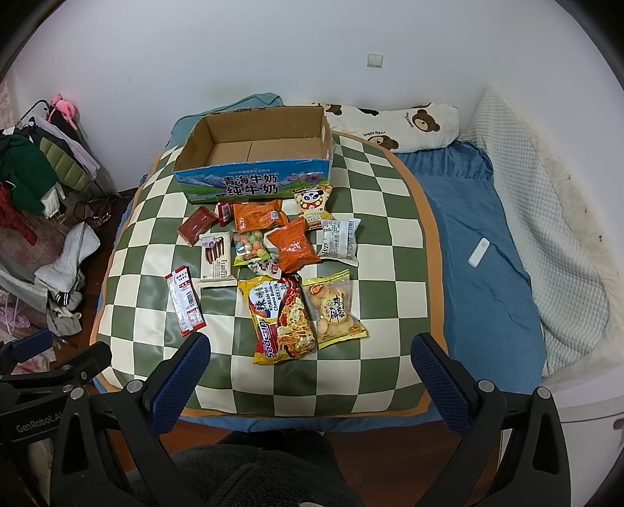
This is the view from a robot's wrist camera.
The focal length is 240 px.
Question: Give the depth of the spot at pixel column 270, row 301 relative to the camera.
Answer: It's about 430 mm away.

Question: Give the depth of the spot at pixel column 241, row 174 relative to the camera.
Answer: It's about 447 mm away.

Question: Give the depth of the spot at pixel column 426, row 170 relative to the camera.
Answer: It's about 1046 mm away.

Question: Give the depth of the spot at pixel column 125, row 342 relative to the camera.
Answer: It's about 394 mm away.

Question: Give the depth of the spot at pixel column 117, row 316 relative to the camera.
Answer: It's about 412 mm away.

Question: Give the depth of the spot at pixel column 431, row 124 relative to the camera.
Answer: It's about 1013 mm away.

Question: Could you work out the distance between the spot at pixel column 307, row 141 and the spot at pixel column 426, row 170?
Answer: Estimated: 738 mm.

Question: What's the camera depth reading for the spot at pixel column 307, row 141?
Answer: I'd say 620 mm.

